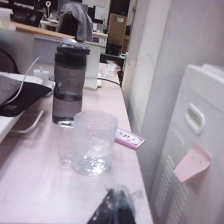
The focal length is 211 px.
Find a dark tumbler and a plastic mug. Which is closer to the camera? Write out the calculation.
Dark tumbler: pixel (70, 79), depth ~ 51.1 cm
Plastic mug: pixel (93, 142), depth ~ 37.0 cm
Depths: 37.0 < 51.1
Closer to the camera: plastic mug
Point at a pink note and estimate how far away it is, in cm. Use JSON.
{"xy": [192, 163], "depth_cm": 40.6}
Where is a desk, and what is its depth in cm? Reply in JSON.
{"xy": [38, 196], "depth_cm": 32.7}
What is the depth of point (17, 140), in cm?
45.1
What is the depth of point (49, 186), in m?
0.350
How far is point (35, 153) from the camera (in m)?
0.421
